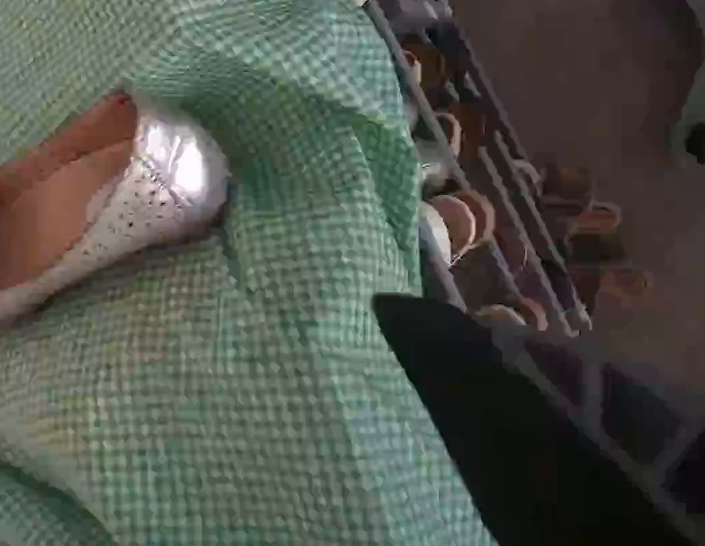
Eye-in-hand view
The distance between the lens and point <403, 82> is 71.4 centimeters.
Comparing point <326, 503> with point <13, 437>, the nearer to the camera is point <326, 503>.
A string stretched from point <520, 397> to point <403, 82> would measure 66.0 centimeters.
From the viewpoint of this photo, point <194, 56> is 29.6 centimeters away.
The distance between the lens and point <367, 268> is 31.5 centimeters.
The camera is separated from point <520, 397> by 9.2 centimeters.
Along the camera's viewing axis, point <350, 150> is 33.2 centimeters out.
